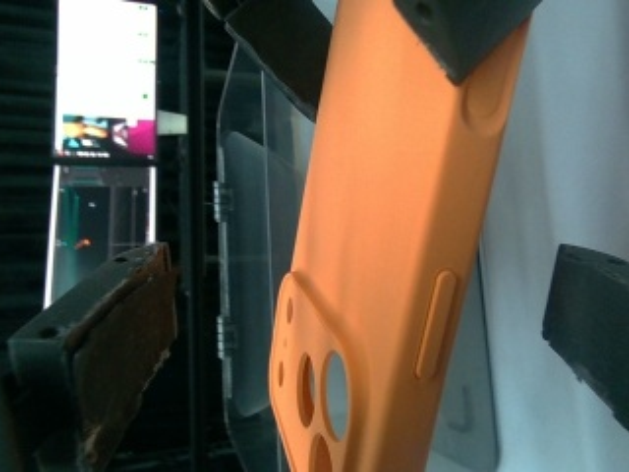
Question: Depth-wise, which is further back, pixel x=171, y=168 or pixel x=246, y=44?
Answer: pixel x=171, y=168

Question: Depth-wise, which is further back, pixel x=20, y=48 or pixel x=199, y=148?
Answer: pixel x=20, y=48

Question: Depth-wise, which is further back, pixel x=77, y=427 or pixel x=315, y=250?
Answer: pixel x=315, y=250

Question: does pixel x=111, y=353 exceed 4 cm in distance from the camera
Answer yes or no.
Answer: yes

